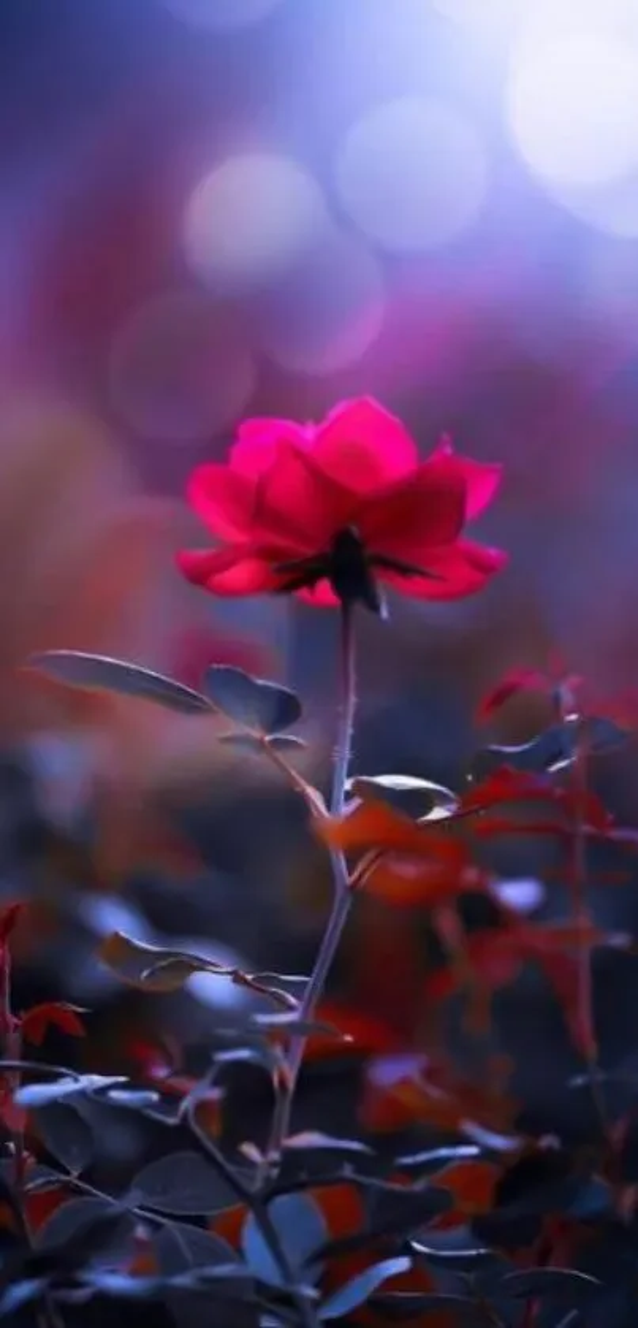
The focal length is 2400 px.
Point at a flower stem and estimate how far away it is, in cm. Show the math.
Position in the image: (334, 912)
Opposite edges: (263, 1178), (349, 607)
Size in the image = √((349 − 263)² + (1178 − 607)²) = 577 px
Physical size ≈ 13.0 cm
Distance from the camera = focal length × physical size / size in the image = 2400 × 13.0 / 577 = 54.1 cm
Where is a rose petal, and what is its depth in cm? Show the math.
Position in the image: (451, 571)
Opposite edges: (388, 583), (507, 557)
Size in the image = √((507 − 388)² + (583 − 557)²) = 122 px
Physical size ≈ 3.1 cm
Distance from the camera = focal length × physical size / size in the image = 2400 × 3.1 / 122 = 61.0 cm
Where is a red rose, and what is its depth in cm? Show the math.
Position in the image: (341, 512)
Opposite edges: (192, 506), (474, 515)
Size in the image = √((474 − 192)² + (515 − 506)²) = 282 px
Physical size ≈ 7.0 cm
Distance from the camera = focal length × physical size / size in the image = 2400 × 7.0 / 282 = 59.6 cm
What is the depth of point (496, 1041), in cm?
59.6
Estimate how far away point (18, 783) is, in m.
0.832
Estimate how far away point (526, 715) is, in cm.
91.3
